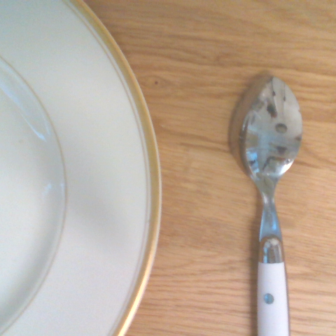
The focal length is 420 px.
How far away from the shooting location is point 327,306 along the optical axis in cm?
20.9

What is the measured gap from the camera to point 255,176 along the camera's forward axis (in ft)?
0.66

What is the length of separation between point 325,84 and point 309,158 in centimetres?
3.7

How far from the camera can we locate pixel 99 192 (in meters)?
0.19

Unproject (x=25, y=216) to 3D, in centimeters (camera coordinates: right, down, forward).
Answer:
(-6.8, 2.3, 20.7)

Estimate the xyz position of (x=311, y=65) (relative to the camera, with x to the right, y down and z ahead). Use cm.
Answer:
(7.0, -5.0, 20.6)

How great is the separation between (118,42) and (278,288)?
140 millimetres

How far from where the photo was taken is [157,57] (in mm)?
208

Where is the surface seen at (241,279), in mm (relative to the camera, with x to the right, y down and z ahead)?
(36, 56, 211)

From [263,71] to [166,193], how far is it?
77 millimetres

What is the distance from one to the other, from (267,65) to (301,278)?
0.11m

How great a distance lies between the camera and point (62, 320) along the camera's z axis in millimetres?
197

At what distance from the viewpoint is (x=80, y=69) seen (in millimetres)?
195

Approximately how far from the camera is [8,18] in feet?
0.65

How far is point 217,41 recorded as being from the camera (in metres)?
0.21

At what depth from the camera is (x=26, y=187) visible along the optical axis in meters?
0.21

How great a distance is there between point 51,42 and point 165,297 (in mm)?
133

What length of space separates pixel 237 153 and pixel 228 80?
3.7cm
